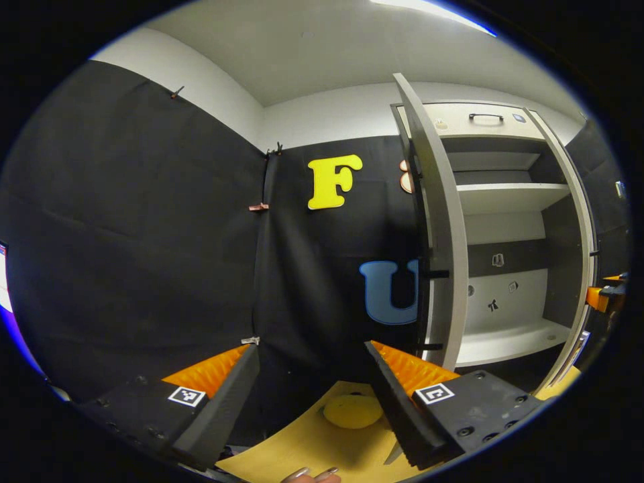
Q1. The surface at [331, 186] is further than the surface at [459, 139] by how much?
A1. 61.4 centimeters

